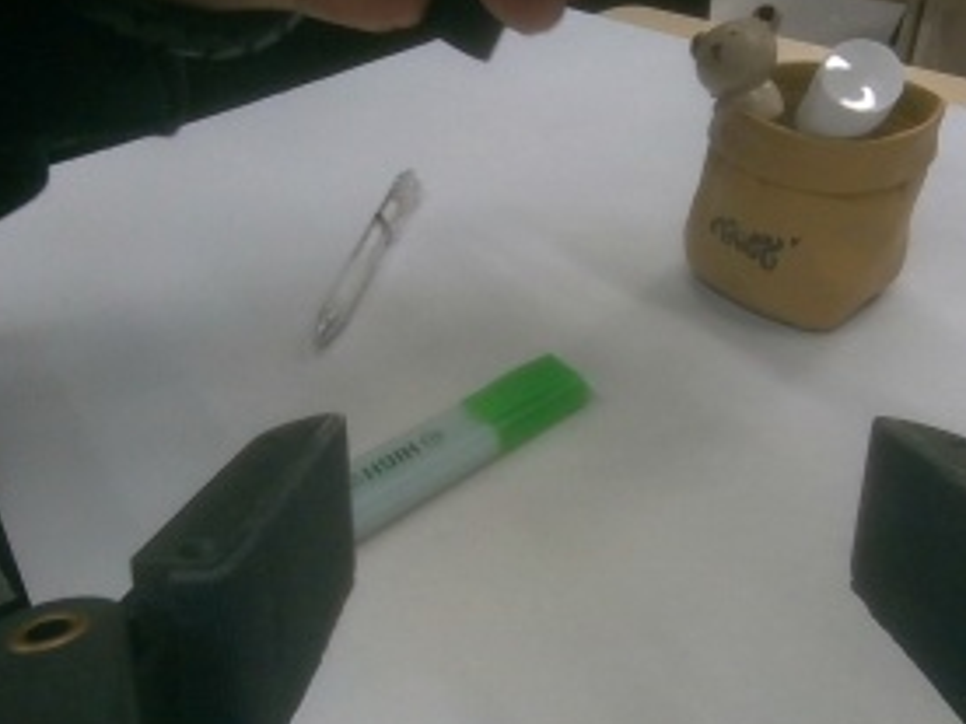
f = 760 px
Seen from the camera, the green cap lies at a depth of 0.26 metres.
